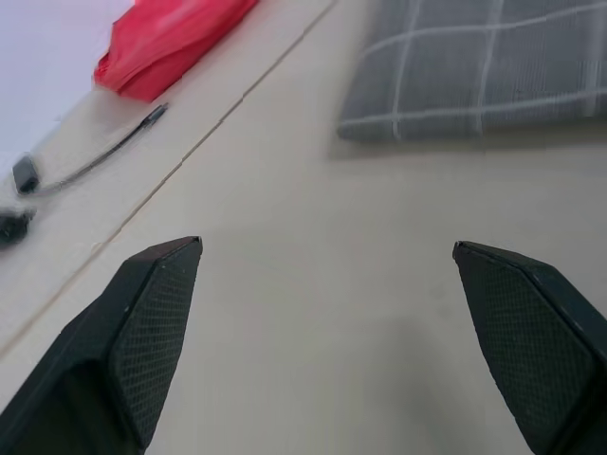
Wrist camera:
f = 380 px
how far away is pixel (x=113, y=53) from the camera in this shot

About 372mm.

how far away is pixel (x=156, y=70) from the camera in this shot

About 355mm.

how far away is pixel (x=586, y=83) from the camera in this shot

About 118mm.

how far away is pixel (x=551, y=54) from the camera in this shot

About 131mm.

